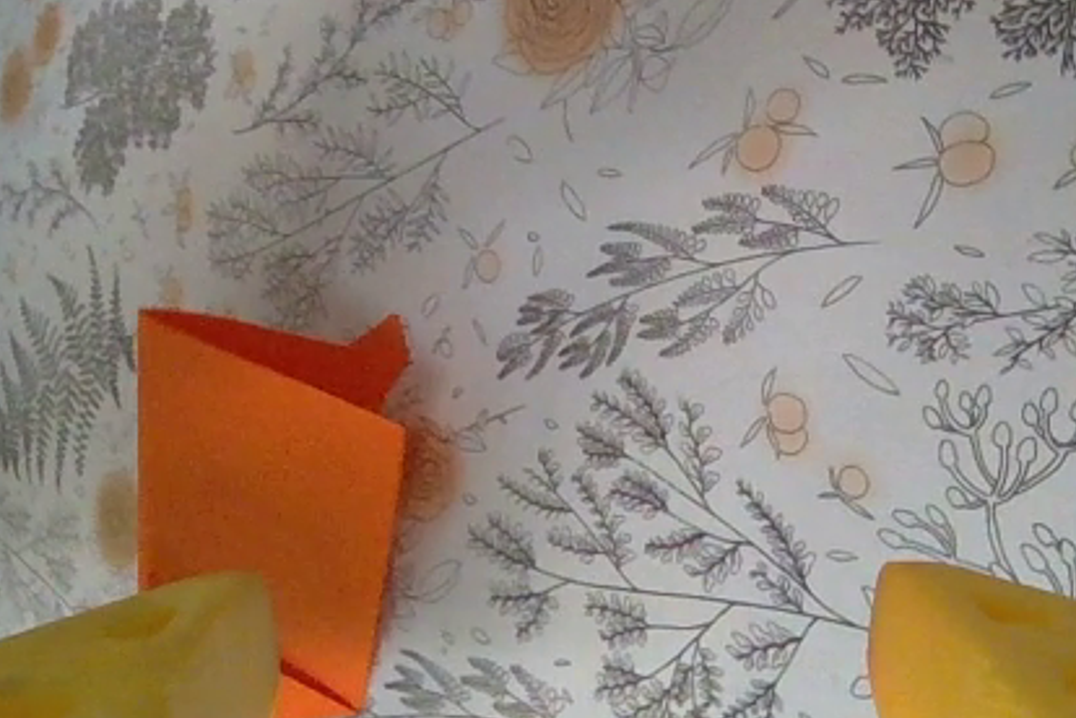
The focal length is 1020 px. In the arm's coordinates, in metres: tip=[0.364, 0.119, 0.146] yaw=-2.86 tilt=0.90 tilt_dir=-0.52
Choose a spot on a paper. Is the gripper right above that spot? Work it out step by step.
Paper: pixel (269, 453)
Going straight down, the gripper lands at: (1030, 496)
Gap right in the image ≈ -0.195 m
Gap up in the image ≈ 0.005 m
Image right, in the arm's axes = (cos(yaw), sin(yaw)) = (cos(-2.86), sin(-2.86)) = (-0.961, -0.278)
Image up, in the arm's axes = (-sin(yaw), cos(yaw)) = (0.278, -0.961)
Move = gap right × image right + gap up × image up = -0.195 × (-0.961, -0.278) + 0.005 × (0.278, -0.961) = (0.189, 0.049) m
Goal = tip + move = (0.364, 0.119) + (0.189, 0.049) = (0.553, 0.168) m
Distance to move = √(0.189² + 0.049²) = 0.195 m
Lined up (within 0.02 m)? 0.195 ≥ 0.02, so no
